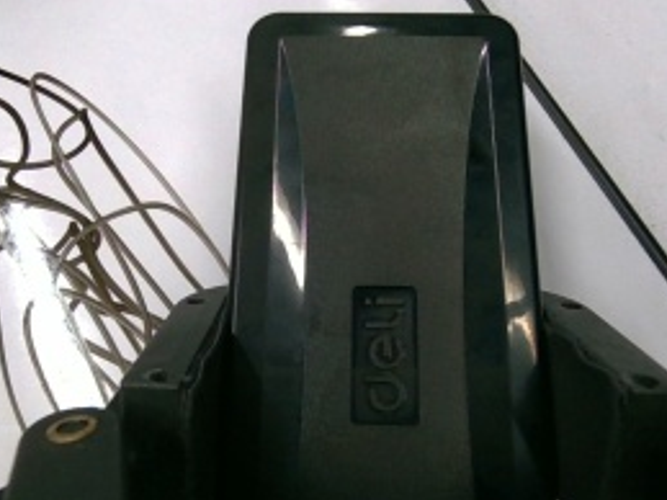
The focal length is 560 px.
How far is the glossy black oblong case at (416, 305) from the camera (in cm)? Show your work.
Physical span ≈ 4.2 cm
Endpoints: (233, 305), (536, 305)
Span in the image = 536 - 233 = 303 px
Depth = focal length × physical span / span in the image = 560 × 4.2 / 303 = 7.8 cm
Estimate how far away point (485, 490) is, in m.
0.07
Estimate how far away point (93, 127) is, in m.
0.13
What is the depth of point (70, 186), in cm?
12.7
